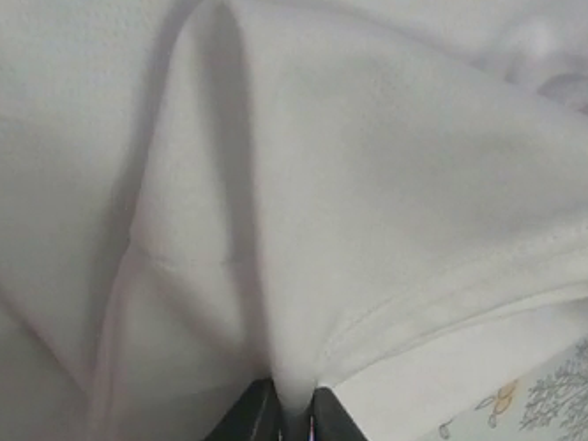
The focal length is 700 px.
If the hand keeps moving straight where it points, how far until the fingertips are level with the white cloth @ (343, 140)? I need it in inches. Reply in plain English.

Ignoring sideways offset, the white cloth @ (343, 140) is ahead of the fingertips along the approach axis by 1.1 inches.

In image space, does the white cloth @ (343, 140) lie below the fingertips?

No.

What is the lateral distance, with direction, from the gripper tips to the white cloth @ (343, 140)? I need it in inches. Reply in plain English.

Centering the tool tip on the white cloth @ (343, 140) calls for a sideways translation of 0.4 inches right.

